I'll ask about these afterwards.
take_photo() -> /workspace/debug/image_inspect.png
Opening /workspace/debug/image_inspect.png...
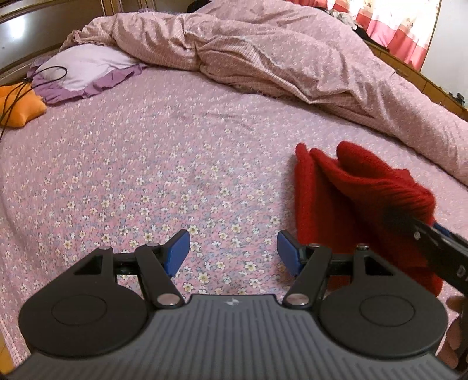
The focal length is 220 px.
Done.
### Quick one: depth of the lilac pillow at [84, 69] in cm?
43.8 centimeters

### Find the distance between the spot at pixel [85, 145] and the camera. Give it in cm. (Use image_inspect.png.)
28.5 centimeters

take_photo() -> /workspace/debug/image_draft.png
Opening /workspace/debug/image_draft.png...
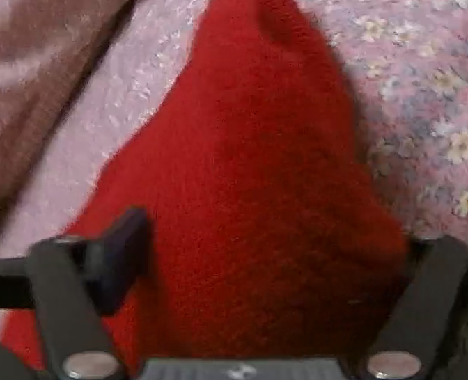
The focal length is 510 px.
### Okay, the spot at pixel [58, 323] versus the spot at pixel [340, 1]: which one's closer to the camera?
The spot at pixel [58, 323]

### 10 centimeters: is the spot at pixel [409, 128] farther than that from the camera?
Yes

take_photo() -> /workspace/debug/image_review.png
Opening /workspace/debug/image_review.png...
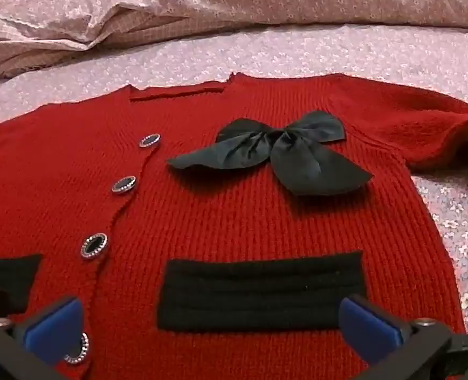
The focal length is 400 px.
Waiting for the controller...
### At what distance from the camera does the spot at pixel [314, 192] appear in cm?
26.9 centimeters

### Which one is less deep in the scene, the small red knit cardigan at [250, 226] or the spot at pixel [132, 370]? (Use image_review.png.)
The spot at pixel [132, 370]

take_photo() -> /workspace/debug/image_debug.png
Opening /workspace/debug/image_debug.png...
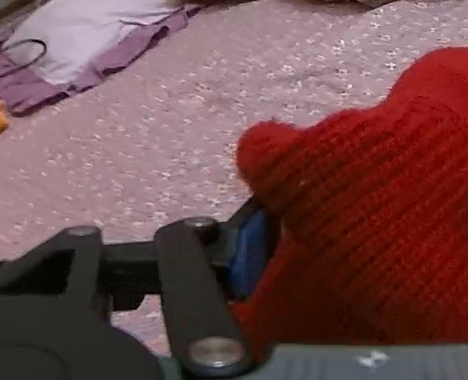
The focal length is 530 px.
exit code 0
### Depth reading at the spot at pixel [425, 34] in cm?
46.6 centimeters

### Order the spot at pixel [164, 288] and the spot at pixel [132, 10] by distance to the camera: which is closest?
The spot at pixel [164, 288]

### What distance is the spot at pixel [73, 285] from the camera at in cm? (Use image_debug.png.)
8.5 centimeters

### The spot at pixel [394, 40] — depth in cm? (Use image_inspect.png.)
151.8 centimeters

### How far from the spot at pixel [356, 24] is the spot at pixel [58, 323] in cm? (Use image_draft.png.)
17.0 centimeters

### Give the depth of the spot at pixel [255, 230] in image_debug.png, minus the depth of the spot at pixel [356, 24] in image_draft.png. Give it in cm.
-8.6 centimeters

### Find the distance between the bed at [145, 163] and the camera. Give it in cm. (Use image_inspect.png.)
28.7 centimeters

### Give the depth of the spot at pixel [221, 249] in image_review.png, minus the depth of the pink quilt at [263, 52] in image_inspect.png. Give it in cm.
-23.8 centimeters

